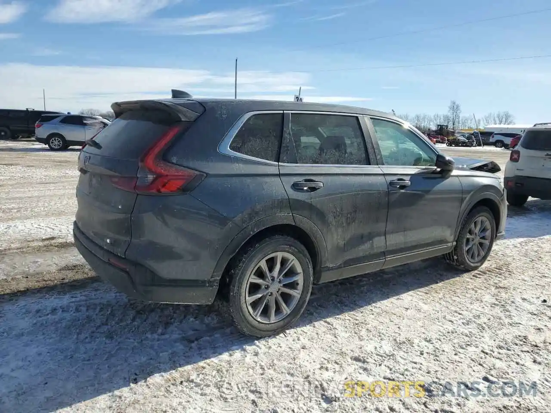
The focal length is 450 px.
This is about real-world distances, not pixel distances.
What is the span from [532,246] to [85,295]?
5753 mm

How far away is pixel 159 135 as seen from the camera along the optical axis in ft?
10.1

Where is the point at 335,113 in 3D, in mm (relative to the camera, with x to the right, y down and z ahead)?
(535, -820, 3943)

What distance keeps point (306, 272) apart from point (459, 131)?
236 feet

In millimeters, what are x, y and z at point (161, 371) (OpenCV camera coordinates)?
(-758, 1098, 2959)

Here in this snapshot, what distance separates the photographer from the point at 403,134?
174 inches

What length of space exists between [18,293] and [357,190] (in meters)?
3.20

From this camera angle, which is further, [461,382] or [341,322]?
[341,322]

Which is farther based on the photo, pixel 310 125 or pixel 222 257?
pixel 310 125

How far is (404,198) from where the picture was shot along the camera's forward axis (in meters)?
4.13

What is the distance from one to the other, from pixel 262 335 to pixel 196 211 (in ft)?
3.72

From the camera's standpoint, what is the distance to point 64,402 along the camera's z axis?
2.61m

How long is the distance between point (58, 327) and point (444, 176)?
3.79 meters

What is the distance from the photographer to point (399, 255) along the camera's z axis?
13.8ft

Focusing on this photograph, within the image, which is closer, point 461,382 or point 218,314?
point 461,382

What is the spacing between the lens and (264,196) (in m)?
3.23

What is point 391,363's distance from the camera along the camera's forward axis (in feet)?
10.3

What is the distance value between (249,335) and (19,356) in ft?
5.24

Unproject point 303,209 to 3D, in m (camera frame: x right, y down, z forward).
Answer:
(0.21, 0.02, 3.43)

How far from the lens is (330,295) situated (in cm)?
429

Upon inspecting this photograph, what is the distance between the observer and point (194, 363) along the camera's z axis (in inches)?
121
